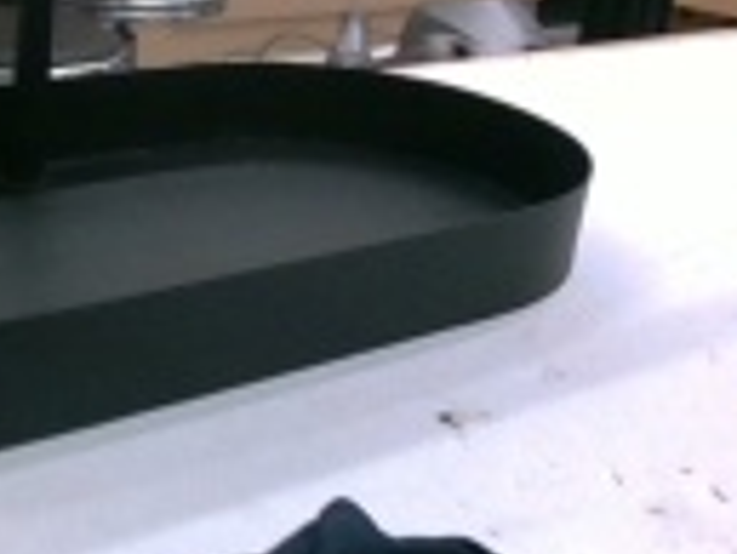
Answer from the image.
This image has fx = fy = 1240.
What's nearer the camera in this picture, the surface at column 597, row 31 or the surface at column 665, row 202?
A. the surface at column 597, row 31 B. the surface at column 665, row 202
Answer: B
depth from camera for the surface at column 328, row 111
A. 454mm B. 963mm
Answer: A
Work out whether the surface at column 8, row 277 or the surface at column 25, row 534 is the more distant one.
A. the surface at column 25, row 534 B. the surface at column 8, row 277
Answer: B
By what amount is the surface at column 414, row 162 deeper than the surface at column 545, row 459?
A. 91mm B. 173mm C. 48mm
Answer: B
